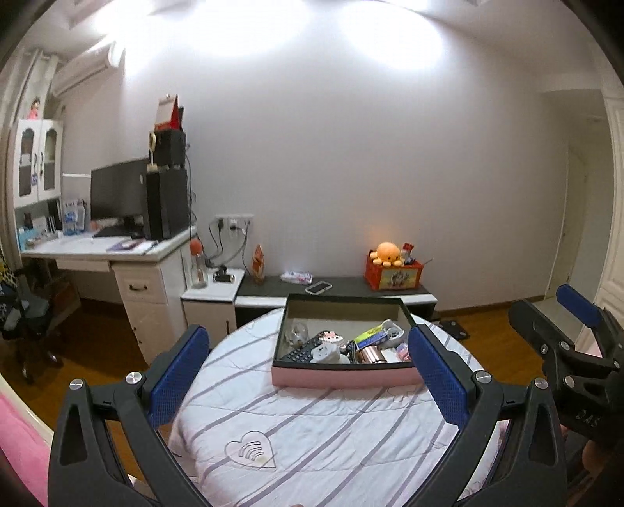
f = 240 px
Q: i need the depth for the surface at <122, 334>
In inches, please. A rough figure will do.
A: About 52 inches
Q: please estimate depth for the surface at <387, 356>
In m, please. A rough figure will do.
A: About 0.40 meters
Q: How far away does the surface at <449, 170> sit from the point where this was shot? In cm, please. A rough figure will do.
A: About 140 centimeters
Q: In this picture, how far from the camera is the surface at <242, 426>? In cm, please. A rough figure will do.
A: About 27 centimeters
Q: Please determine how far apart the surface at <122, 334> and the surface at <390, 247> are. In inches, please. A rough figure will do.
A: About 76 inches
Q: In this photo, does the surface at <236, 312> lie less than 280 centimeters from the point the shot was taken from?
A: Yep
